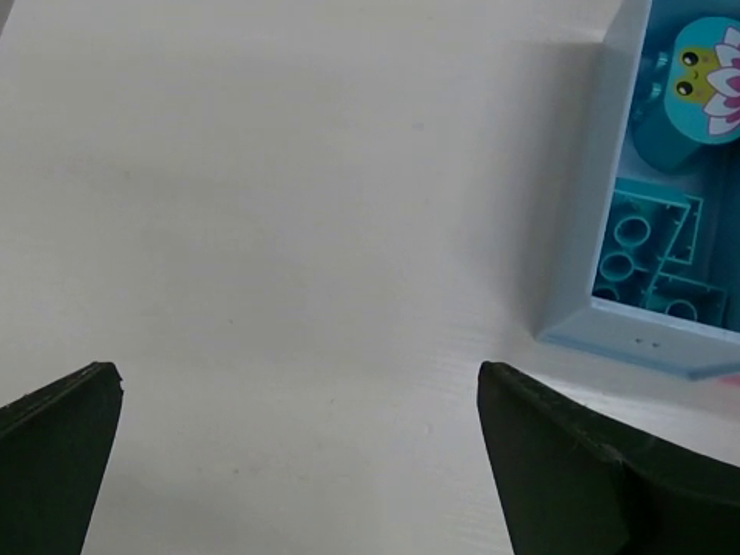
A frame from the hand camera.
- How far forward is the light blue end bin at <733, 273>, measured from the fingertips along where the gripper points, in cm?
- Along the gripper's pointing direction, the light blue end bin at <733, 273> lies ahead of the fingertips by 9.4 cm.
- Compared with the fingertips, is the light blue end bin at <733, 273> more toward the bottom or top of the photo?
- The light blue end bin at <733, 273> is closer to the top edge than the fingertips.
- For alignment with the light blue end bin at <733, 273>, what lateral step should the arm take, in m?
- Measured left/right from the fingertips, the light blue end bin at <733, 273> sits 0.188 m right.
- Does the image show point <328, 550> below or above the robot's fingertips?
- Point <328, 550> appears below the robot's fingertips in the image.
